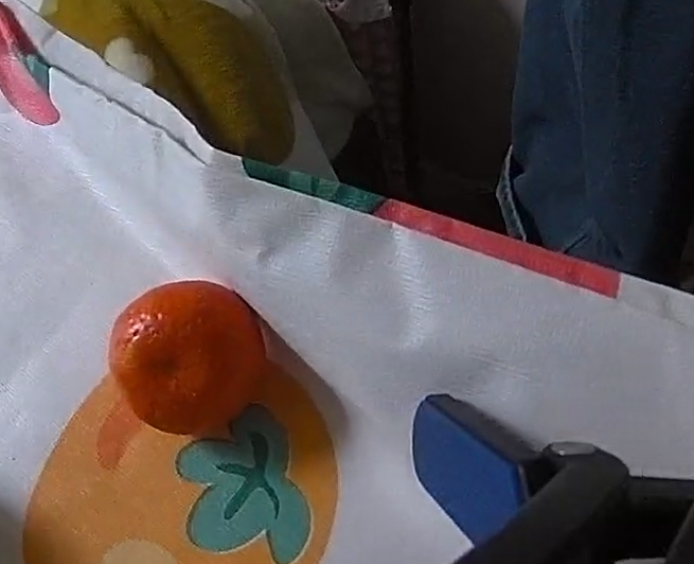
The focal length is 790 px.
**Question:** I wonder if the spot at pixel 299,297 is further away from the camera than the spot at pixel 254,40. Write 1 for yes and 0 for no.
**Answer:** 0

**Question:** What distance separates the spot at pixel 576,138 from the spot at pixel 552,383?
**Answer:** ~12.5 inches.

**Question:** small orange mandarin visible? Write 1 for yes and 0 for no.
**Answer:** 1

